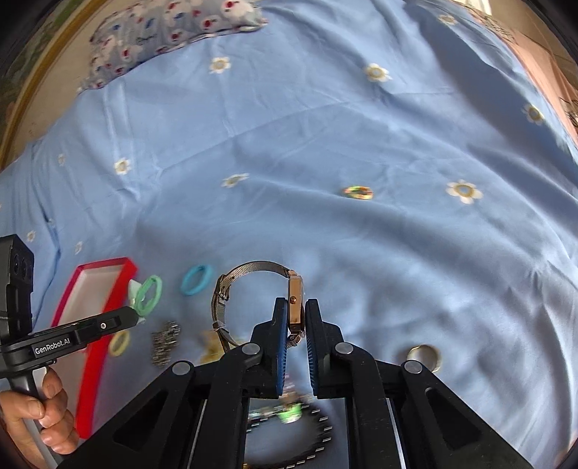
1. what is distance of pixel (x=155, y=325) to the camera
Round it. Write numbers in words.
Eight inches.
2. I want to know how far pixel (x=293, y=248) is from the camera. Round it. Write numbers in words.
Eight inches.
3. Between pixel (x=339, y=194) and pixel (x=176, y=109), what's closest to the camera?
Pixel (x=339, y=194).
4. pixel (x=198, y=245) further than 5.6 inches from cam
Yes or no?
Yes.
5. Looking at this photo, what's the depth of pixel (x=350, y=390)? Round it. Write numbers in words.
Two inches.
6. Find the distance between pixel (x=250, y=166) and the camera. Round it. Write numbers in words.
Fifteen inches.
7. Please compute the straight-line distance between pixel (x=198, y=245) and pixel (x=155, y=325). Round it. Write numbers in words.
Four inches.
